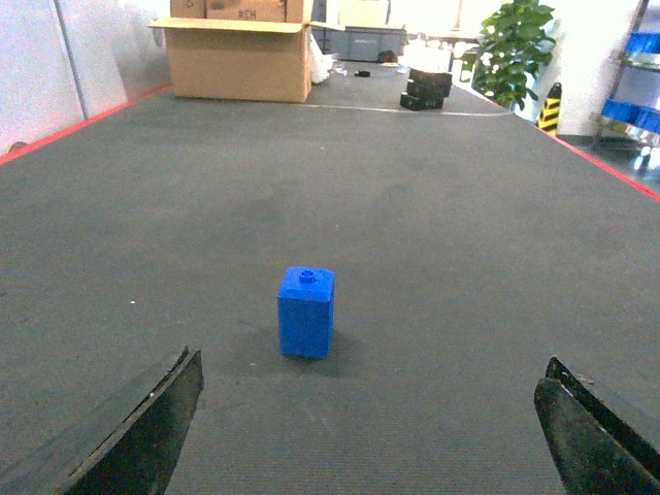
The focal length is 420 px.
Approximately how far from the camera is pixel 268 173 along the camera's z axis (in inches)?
32.62

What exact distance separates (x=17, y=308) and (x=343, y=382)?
13.95 inches

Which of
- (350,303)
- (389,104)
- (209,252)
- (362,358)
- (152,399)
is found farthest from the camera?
(389,104)

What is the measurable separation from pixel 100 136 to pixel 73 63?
264 mm

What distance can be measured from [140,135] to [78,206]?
0.44 metres

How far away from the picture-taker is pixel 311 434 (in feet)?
1.05

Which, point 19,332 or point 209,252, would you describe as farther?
point 209,252

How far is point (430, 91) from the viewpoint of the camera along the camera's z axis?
144.7cm

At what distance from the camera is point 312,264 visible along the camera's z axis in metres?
0.53

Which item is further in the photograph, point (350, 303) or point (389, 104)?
point (389, 104)

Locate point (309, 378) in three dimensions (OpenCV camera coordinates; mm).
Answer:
(-25, 108, 368)

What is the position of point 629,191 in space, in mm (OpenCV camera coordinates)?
(589, -134, 834)

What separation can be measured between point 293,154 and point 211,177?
223 mm

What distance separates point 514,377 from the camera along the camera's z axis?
1.241 feet

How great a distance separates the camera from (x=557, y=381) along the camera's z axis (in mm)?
94

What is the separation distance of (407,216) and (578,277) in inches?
10.41

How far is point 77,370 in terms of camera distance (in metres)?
0.36

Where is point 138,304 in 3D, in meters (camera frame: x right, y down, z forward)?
(-0.216, 0.051, 0.448)

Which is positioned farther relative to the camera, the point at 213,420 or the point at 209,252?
the point at 209,252

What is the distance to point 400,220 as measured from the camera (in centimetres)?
66.6

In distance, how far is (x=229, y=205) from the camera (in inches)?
26.98

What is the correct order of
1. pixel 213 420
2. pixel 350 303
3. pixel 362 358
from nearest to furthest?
pixel 213 420 < pixel 362 358 < pixel 350 303

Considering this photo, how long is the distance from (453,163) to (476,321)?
576 millimetres
